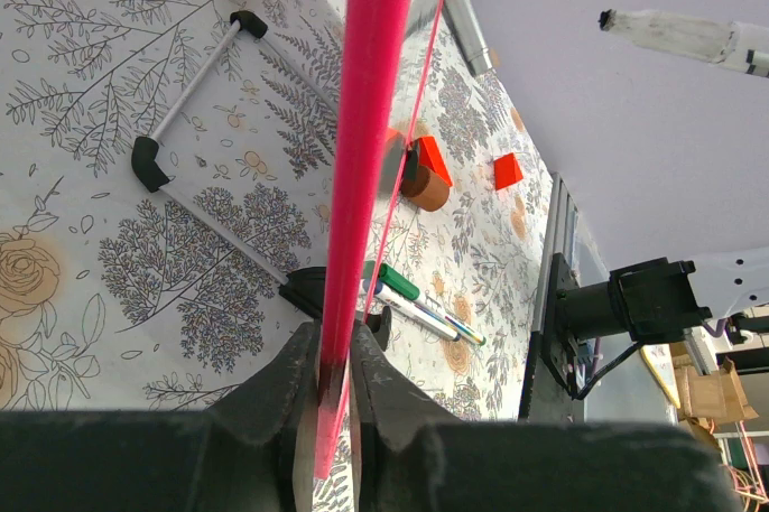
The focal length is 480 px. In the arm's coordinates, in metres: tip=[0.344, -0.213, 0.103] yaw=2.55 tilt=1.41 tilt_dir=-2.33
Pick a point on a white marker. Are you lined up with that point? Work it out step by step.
White marker: at (760, 50)
Going straight down, the gripper lands at: (180, 384)
Gap right in the picture ≈ 0.023 m
Gap up in the picture ≈ 0.045 m
Picture right, in the arm's axes = (cos(yaw), sin(yaw)) = (cos(2.55), sin(2.55)) = (-0.830, 0.558)
Picture up, in the arm's axes = (-sin(yaw), cos(yaw)) = (-0.558, -0.830)
Move = gap right × picture right + gap up × picture up = 0.023 × (-0.830, 0.558) + 0.045 × (-0.558, -0.830) = (-0.044, -0.025) m
Goal = tip + move = (0.344, -0.213) + (-0.044, -0.025) = (0.300, -0.238) m
Length of the move = √((-0.044)² + (-0.025)²) = 0.051 m
Lined up (within 0.02 m)? 0.051 ≥ 0.02, so no
